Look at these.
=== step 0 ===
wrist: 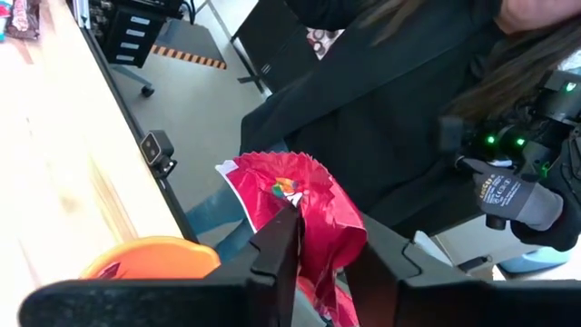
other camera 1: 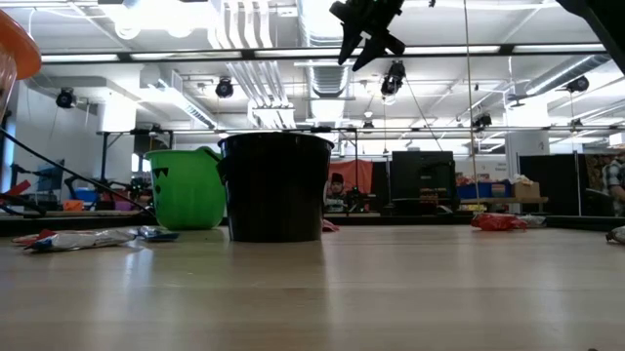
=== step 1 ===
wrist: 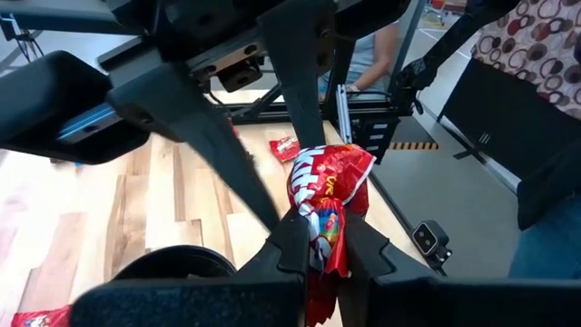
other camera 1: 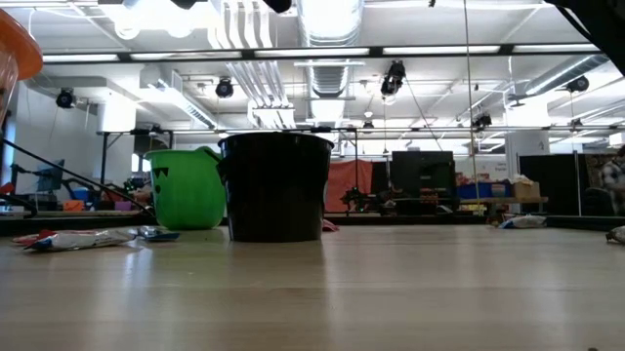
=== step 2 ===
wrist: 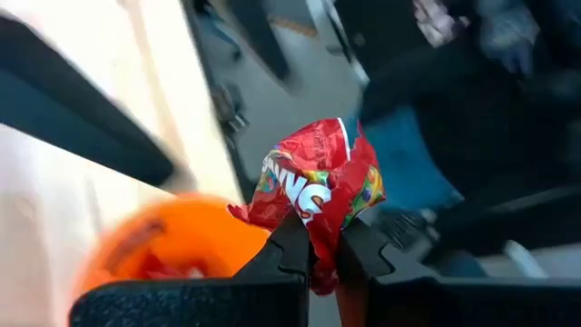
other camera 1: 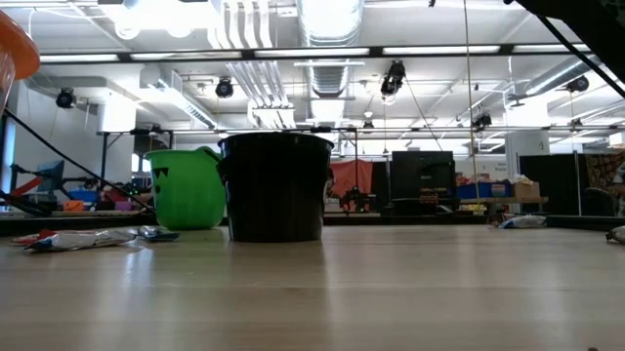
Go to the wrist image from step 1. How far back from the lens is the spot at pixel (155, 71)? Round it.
0.10 m
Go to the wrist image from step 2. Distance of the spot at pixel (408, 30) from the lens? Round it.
2.07 m
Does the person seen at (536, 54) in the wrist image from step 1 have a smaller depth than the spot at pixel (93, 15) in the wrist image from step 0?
no
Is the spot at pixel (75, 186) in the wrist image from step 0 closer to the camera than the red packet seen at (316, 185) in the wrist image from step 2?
no
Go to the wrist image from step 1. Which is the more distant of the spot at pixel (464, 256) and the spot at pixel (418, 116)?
the spot at pixel (418, 116)
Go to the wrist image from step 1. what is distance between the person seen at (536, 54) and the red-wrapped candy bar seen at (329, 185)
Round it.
2.50 m
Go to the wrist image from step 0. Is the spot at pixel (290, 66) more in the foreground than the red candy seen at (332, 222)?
no
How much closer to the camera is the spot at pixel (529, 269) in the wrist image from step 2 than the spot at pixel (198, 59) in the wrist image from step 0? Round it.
1.04 m
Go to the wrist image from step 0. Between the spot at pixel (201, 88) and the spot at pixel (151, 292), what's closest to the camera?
the spot at pixel (151, 292)
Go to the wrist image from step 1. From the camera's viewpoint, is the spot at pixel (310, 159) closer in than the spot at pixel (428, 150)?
yes
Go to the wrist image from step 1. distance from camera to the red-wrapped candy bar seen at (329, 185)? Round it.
0.10 m
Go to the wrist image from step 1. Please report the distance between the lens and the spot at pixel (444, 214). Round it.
1.81 m
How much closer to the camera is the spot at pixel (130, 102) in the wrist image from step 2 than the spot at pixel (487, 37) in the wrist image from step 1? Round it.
1.83 m
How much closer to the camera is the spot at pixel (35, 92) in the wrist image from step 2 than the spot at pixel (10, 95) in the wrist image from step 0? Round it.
0.36 m
